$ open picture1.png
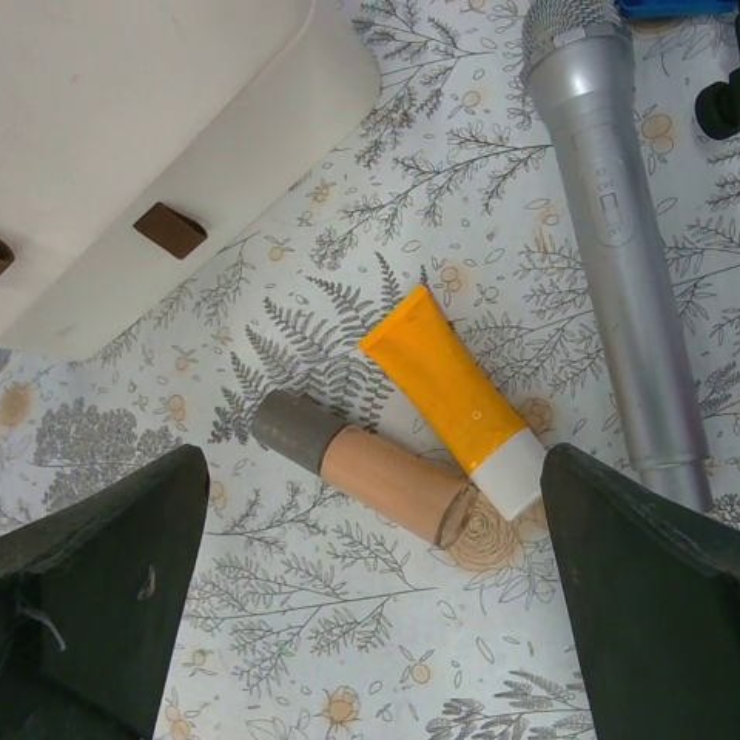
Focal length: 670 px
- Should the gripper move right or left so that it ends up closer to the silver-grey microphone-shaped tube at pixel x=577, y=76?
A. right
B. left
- A
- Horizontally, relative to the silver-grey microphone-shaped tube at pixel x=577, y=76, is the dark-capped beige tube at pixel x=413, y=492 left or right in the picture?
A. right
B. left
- B
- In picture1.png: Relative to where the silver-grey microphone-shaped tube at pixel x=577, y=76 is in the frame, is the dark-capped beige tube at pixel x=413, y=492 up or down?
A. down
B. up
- A
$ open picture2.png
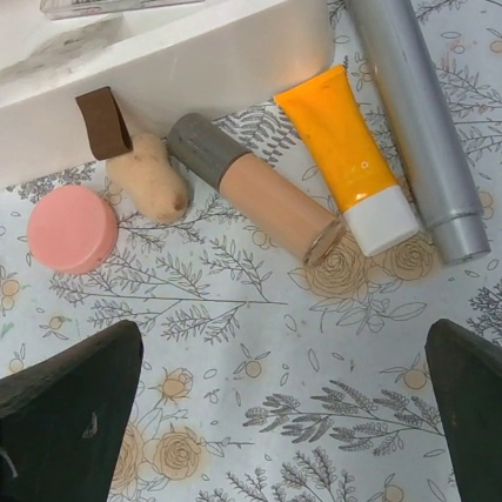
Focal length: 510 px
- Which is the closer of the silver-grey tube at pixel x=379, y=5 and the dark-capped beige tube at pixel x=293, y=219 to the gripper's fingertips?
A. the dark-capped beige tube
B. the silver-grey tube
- A
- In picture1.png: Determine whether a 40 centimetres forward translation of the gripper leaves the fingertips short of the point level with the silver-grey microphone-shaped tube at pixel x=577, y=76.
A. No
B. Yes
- A
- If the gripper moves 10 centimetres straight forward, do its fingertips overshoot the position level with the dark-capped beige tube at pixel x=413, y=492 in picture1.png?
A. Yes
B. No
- A
